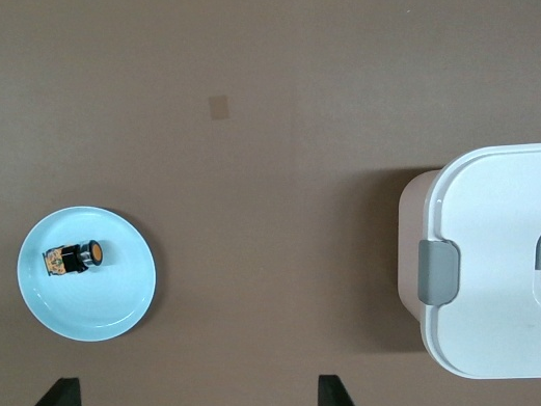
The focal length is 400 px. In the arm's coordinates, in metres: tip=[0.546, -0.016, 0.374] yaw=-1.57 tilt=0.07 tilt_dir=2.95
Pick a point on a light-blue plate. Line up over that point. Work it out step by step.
Light-blue plate: pixel (98, 303)
Spot straight below the gripper: (223, 234)
Offset right in the image ≈ -0.177 m
Offset up in the image ≈ -0.094 m
Image right, in the arm's axes = (cos(yaw), sin(yaw)) = (cos(-1.57), sin(-1.57)) = (0.001, -1.000)
Image up, in the arm's axes = (-sin(yaw), cos(yaw)) = (1.000, 0.001)
Move = offset right × image right + offset up × image up = -0.177 × (0.001, -1.000) + (-0.094) × (1.000, 0.001) = (-0.094, 0.177) m
Target = tip + move = (0.546, -0.016) + (-0.094, 0.177) = (0.452, 0.161) m
Distance to move = √((-0.094)² + 0.177²) = 0.200 m
Lined up to begin with (within 0.02 m)? 0.200 ≥ 0.02, so no
